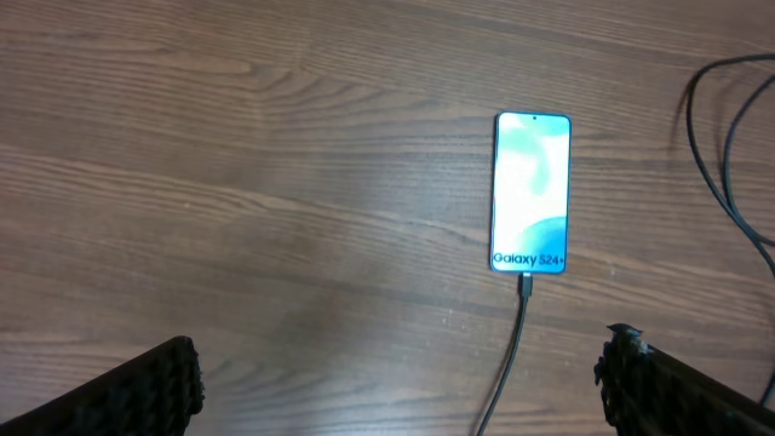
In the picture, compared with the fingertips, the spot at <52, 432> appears lower.
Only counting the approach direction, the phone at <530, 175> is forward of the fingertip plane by 29.3 cm.
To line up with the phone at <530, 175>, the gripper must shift right.
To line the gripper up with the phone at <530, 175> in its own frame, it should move 13.9 cm right and 5.8 cm down.
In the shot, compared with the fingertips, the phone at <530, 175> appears higher.
